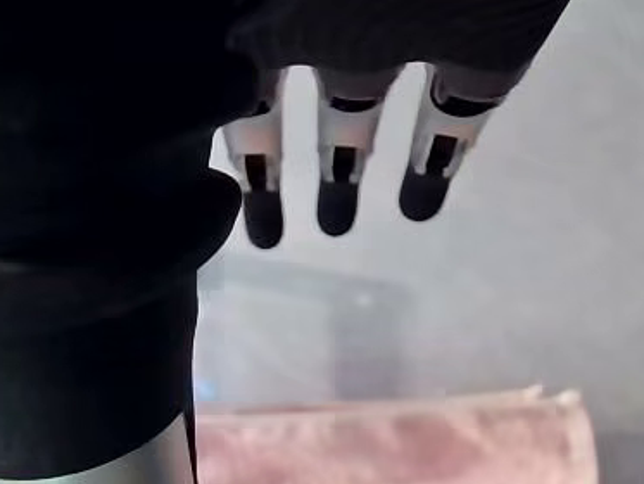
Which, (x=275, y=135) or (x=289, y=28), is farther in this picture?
(x=275, y=135)

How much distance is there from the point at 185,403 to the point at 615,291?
0.47 meters

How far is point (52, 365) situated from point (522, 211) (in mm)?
468

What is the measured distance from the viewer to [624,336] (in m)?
0.45

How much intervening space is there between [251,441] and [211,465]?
0.04 m

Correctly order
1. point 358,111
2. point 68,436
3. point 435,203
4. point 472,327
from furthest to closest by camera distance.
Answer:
point 472,327, point 435,203, point 358,111, point 68,436

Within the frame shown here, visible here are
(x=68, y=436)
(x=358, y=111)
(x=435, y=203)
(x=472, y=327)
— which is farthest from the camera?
(x=472, y=327)

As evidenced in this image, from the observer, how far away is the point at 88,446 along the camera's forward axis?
6.2 centimetres

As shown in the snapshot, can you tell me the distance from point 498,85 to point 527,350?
396 millimetres

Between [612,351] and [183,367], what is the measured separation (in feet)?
1.54

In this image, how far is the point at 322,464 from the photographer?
0.40 m

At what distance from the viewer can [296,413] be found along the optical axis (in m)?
0.42

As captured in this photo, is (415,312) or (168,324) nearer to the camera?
(168,324)

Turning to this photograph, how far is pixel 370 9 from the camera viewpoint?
3.06 inches

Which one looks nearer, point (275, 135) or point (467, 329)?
point (275, 135)

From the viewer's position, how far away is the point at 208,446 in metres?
0.41

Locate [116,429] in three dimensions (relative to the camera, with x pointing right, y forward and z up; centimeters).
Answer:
(-2.6, 6.3, -2.3)

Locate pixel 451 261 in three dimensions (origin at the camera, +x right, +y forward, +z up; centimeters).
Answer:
(11.6, 47.2, -1.9)

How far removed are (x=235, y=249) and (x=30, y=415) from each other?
43.6 cm

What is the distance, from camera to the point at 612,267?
460mm

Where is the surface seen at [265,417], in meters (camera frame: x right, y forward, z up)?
(-0.048, 0.420, -0.145)

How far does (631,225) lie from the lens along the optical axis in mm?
464

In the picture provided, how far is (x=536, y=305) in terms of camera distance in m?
0.46
